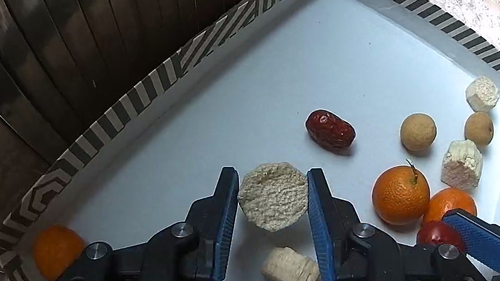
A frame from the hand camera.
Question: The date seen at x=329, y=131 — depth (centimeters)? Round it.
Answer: 15 cm.

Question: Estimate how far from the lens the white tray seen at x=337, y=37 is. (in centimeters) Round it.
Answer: 22 cm.

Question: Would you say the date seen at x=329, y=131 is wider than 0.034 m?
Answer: No.

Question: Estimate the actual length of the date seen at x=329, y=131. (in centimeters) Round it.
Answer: 3 cm.

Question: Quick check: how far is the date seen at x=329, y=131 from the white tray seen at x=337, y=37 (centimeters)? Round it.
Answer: 10 cm.

